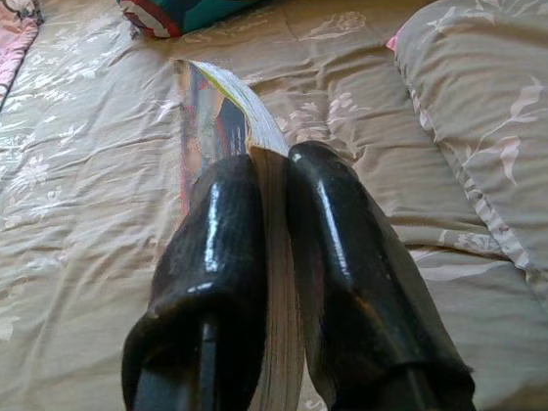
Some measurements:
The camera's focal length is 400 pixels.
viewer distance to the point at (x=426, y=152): 52.6cm
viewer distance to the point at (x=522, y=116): 39.9cm
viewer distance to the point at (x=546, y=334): 34.6cm
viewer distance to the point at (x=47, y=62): 92.3cm
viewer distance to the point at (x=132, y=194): 58.3cm
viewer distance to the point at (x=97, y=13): 106.2cm
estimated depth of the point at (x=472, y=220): 43.5cm
